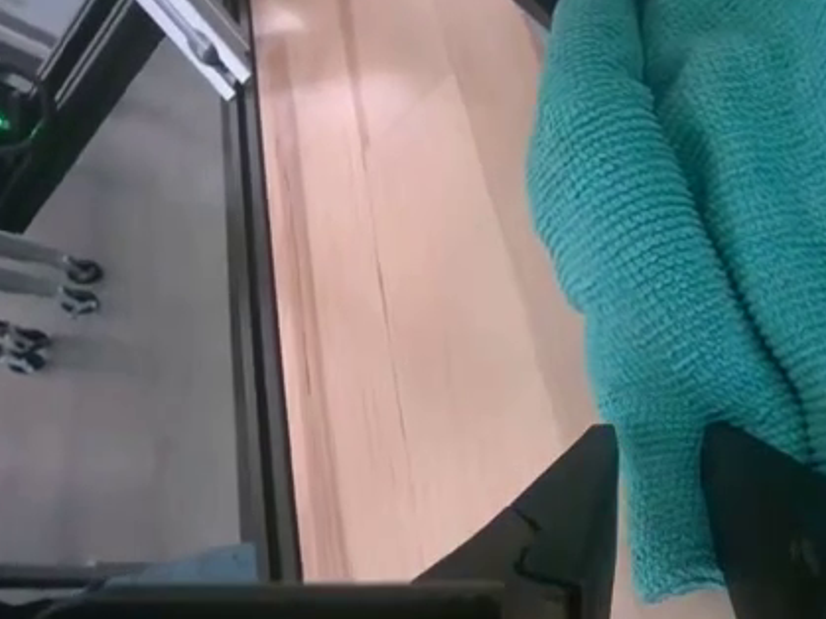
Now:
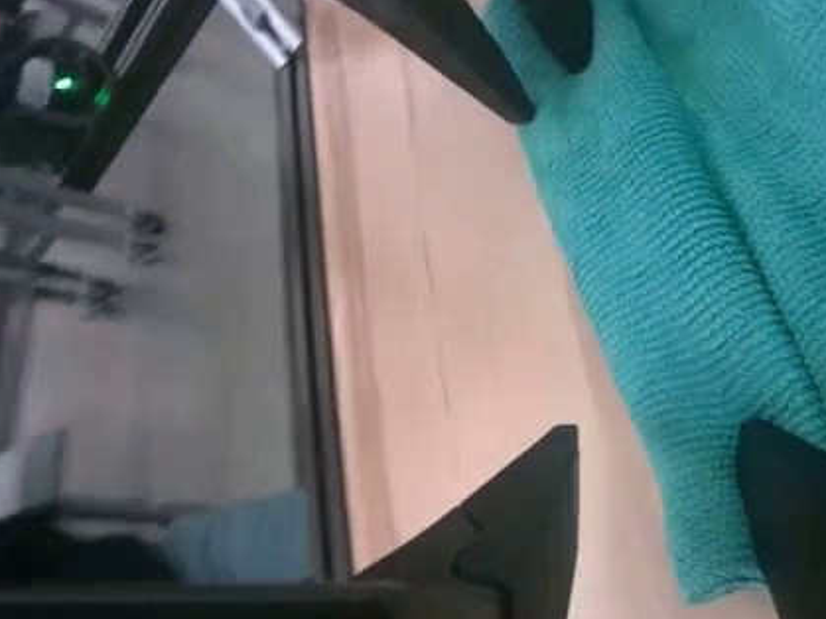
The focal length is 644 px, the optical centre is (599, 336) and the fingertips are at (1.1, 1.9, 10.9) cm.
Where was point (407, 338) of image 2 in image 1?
[360, 364]
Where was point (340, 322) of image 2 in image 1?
[290, 357]
